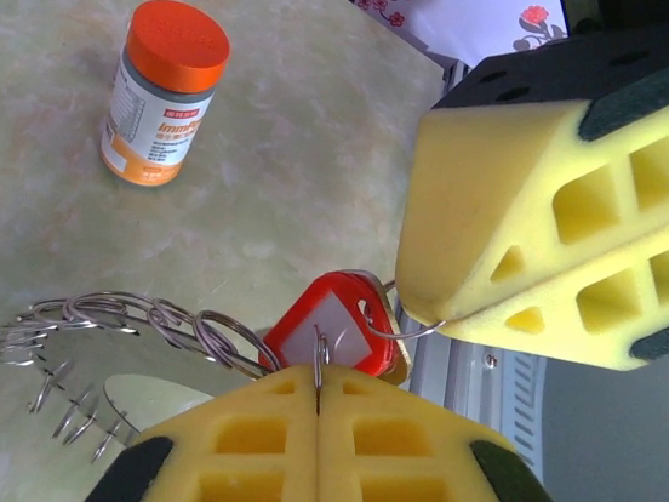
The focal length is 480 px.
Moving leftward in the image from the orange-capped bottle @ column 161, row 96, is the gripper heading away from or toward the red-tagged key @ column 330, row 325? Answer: away from
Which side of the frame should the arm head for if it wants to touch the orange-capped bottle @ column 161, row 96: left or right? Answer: left
